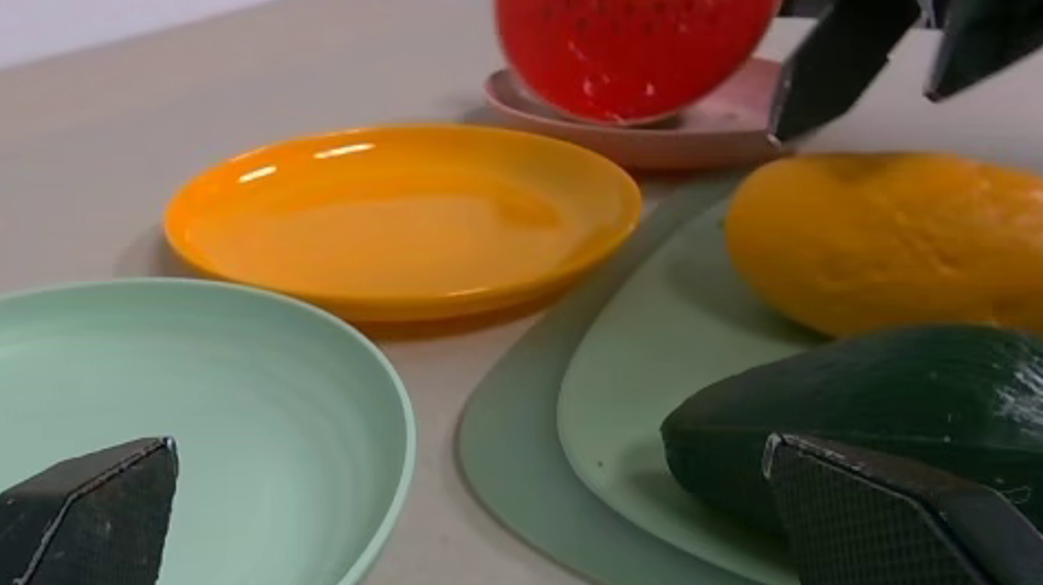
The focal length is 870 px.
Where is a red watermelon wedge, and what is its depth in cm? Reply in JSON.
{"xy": [637, 47], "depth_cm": 45.9}
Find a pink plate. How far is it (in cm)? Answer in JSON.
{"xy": [718, 133], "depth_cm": 39.4}
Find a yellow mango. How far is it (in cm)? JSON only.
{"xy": [861, 243], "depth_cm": 24.4}
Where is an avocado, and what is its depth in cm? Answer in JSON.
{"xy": [993, 407], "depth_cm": 16.4}
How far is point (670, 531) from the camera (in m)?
0.204
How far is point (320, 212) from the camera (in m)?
0.390
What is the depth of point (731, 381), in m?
0.196
